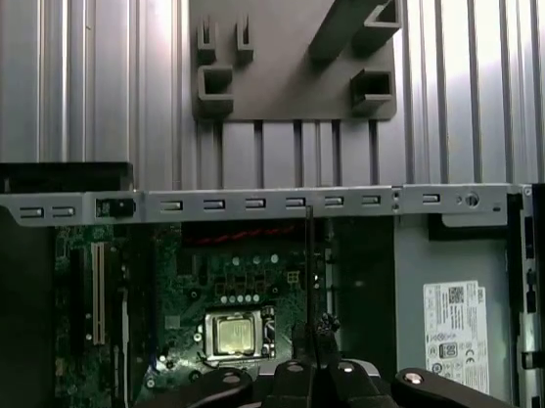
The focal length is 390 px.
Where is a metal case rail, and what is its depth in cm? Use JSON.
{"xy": [271, 204], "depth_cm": 21.2}
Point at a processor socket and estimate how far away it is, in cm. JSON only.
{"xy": [236, 334], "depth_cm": 35.5}
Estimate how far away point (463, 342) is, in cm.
24.3
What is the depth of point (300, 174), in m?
0.392
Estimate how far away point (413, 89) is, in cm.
41.3
